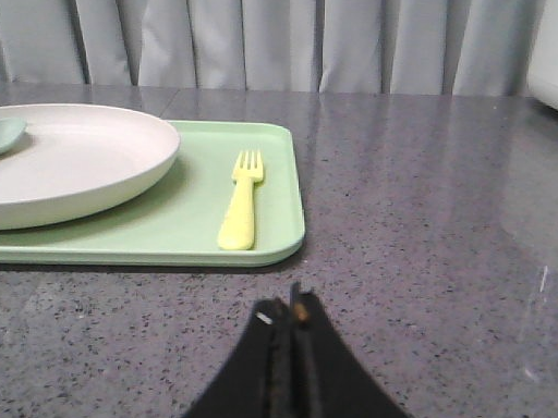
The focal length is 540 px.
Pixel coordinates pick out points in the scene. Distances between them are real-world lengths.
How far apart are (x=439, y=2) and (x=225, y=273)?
53.3 centimetres

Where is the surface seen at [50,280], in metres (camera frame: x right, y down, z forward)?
(-0.125, 0.039, 0.297)

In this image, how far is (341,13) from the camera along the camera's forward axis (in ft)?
2.245

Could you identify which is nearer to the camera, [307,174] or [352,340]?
[352,340]

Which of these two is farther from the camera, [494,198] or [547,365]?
[494,198]

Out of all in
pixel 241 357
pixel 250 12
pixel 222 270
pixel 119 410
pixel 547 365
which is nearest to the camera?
pixel 241 357

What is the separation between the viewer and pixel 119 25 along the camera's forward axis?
717 millimetres

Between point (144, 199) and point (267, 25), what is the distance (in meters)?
0.393

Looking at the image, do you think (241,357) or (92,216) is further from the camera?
(92,216)

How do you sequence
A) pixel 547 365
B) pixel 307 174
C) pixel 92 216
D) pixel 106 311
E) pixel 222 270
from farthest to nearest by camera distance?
pixel 307 174
pixel 92 216
pixel 222 270
pixel 106 311
pixel 547 365

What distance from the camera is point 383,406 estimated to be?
0.074 m

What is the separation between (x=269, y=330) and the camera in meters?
0.097

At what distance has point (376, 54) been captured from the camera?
71.5 cm

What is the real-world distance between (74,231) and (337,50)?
47.6 centimetres

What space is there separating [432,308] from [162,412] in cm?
14.6

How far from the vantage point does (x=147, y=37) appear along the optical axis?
72.2 centimetres

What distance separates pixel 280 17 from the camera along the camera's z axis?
0.698m

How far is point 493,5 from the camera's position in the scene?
693mm

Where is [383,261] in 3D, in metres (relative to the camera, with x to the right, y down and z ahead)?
(0.063, 0.032, 0.325)

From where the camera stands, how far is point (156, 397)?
0.222 m

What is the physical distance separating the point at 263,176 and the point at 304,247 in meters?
0.115

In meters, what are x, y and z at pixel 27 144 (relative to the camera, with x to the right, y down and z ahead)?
(-0.227, -0.059, 0.486)

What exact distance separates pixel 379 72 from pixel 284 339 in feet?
2.238
